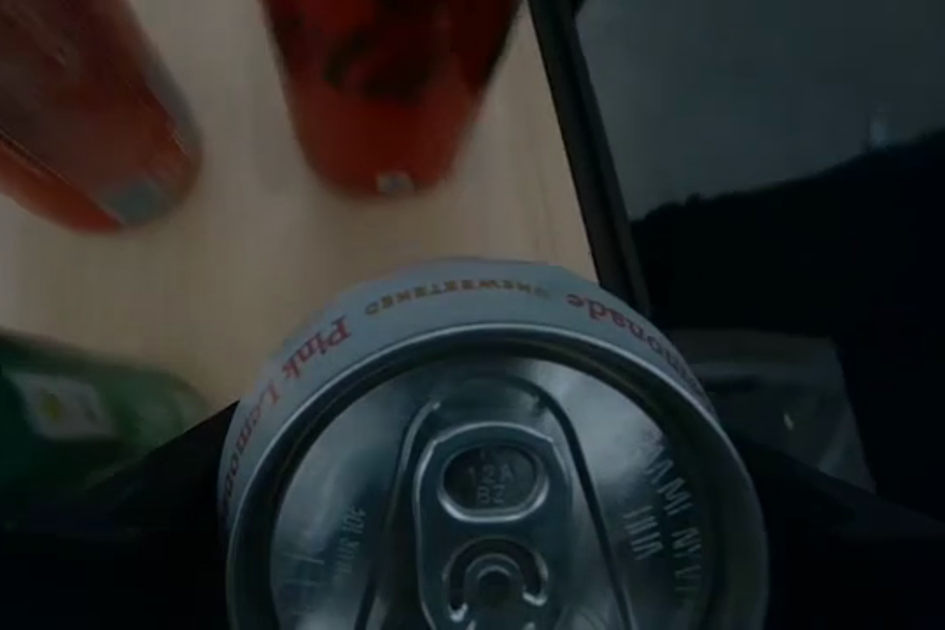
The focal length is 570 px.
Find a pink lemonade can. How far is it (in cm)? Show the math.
Position in the image: (482, 455)
Edge pixels: (226, 444), (728, 444)
Apparent size = 728 - 226 = 502 px
Physical size ~ 6.1 cm
Distance = focal length * physical size / apparent size = 570 * 6.1 / 502 = 6.9 cm
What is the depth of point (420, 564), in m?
0.066
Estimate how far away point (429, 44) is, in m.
0.117
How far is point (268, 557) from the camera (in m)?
0.067
